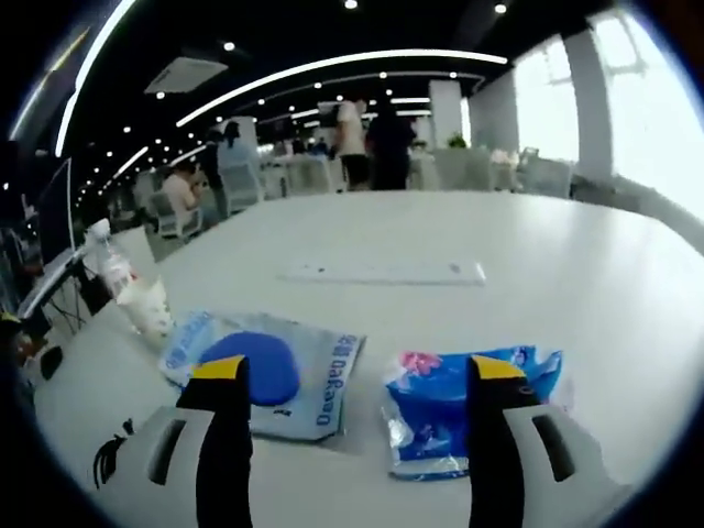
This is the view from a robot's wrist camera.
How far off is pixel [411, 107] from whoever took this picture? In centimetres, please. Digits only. 467.9
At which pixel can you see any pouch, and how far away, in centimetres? [440, 402], 11.3 centimeters
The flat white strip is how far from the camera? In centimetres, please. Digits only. 32.7
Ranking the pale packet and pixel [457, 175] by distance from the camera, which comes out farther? pixel [457, 175]
